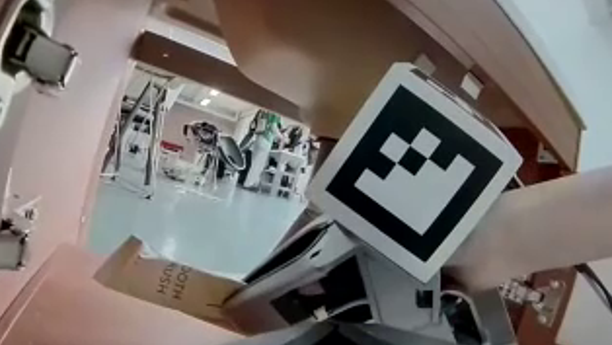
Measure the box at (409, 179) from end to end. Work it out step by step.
Actual size ≈ 6.7 cm
Endpoints: (363, 242), (465, 104)
Size in pixels = √((465 - 363)² + (242 - 104)²) = 172 px
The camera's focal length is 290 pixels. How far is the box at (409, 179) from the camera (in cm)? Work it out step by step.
Depth = focal length · actual size / size in pixels = 290 · 6.7 / 172 = 11.3 cm
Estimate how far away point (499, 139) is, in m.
0.105
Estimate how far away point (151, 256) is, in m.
0.192
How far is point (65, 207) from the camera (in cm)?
23.3
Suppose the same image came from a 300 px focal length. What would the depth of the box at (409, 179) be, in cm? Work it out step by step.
Depth = focal length · actual size / size in pixels = 300 · 6.7 / 172 = 11.7 cm
